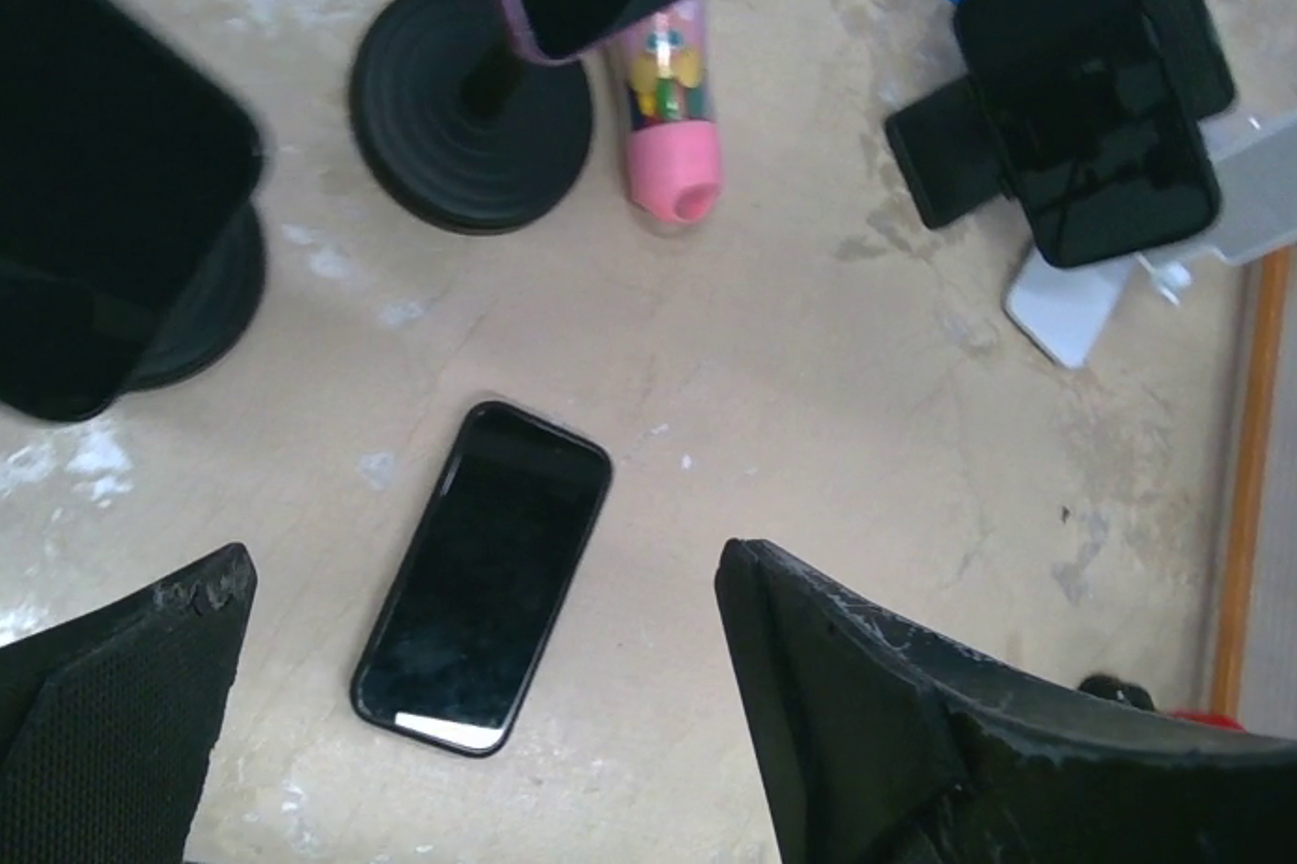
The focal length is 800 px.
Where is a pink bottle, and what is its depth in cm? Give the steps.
Location: (661, 47)
Opposite edges: (630, 115), (710, 106)
Span in pixels = √((710 - 630)² + (115 - 106)²) = 81 px
Actual span ≈ 3.6 cm
Distance = focal length × actual span / span in pixels = 800 × 3.6 / 81 = 35.6 cm
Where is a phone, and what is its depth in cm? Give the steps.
Location: (441, 682)
Opposite edges: (417, 738), (548, 424)
Span in pixels = √((548 - 417)² + (738 - 424)²) = 340 px
Actual span ≈ 14.9 cm
Distance = focal length × actual span / span in pixels = 800 × 14.9 / 340 = 35.1 cm
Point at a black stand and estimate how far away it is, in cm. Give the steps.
Location: (469, 118)
Opposite edges: (371, 27), (561, 198)
Span in pixels = √((561 - 371)² + (198 - 27)²) = 256 px
Actual span ≈ 10.8 cm
Distance = focal length × actual span / span in pixels = 800 × 10.8 / 256 = 33.8 cm
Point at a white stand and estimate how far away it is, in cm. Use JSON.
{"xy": [1266, 163], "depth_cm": 38.3}
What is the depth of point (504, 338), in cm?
37.0
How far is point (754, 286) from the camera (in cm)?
41.1
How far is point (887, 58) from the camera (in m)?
0.435
